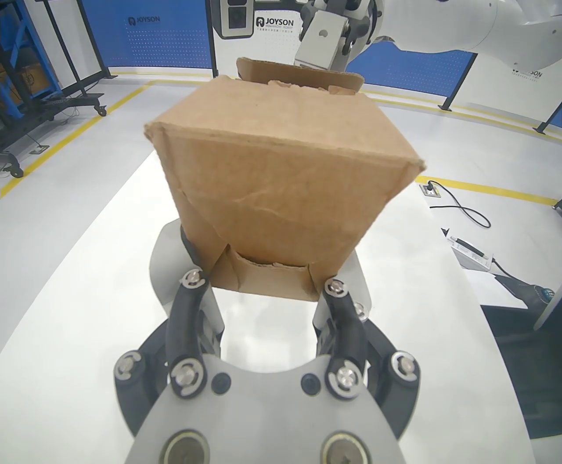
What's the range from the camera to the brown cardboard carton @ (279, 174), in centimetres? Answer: The brown cardboard carton @ (279, 174) sits about 6.2 centimetres away.
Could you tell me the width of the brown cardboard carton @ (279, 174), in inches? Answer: The brown cardboard carton @ (279, 174): about 3.6 inches.
